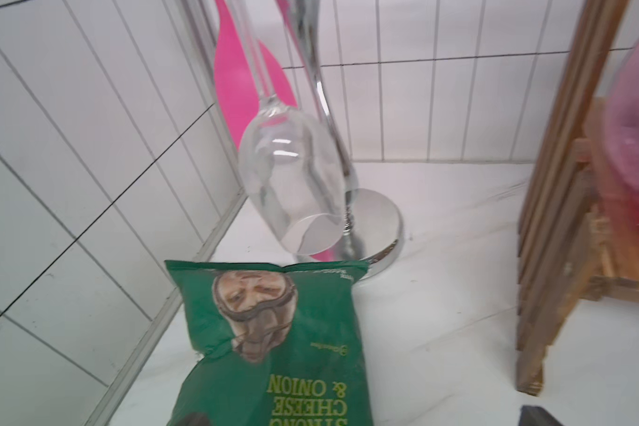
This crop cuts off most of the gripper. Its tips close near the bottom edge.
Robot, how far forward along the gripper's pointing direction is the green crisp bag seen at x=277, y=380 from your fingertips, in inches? Around 4.2 in
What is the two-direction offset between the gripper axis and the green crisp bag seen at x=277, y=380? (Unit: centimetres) Left by 5.5 cm / down by 10.4 cm
